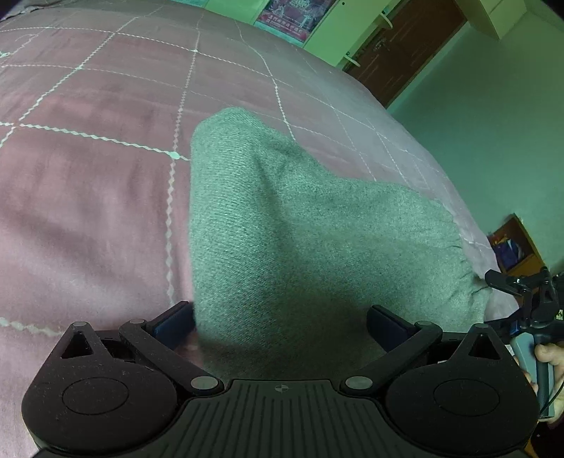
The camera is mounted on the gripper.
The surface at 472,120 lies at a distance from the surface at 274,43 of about 87.3 in.
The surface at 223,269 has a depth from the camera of 4.9 in.
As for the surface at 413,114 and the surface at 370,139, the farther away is the surface at 413,114.
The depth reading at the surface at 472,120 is 73.4 in.
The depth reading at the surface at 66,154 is 5.1 in.
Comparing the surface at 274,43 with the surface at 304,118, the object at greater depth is the surface at 274,43.
